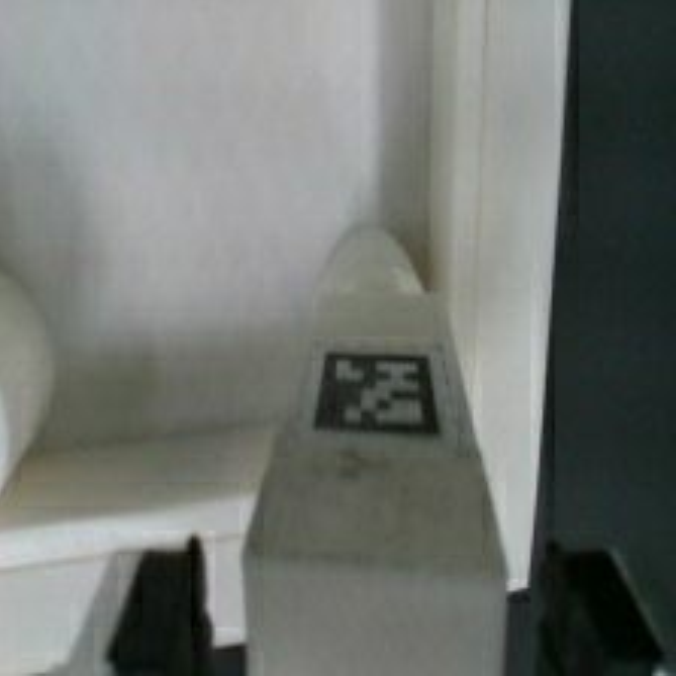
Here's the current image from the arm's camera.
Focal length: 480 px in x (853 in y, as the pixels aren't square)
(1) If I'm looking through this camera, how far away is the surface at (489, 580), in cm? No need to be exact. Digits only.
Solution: 6
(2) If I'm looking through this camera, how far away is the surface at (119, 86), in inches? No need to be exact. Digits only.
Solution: 5
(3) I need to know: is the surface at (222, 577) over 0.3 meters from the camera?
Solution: no
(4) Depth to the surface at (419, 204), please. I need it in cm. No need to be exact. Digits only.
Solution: 15
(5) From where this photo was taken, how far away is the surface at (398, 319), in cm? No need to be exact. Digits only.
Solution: 10
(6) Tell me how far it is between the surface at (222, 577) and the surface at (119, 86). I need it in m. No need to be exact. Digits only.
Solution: 0.08
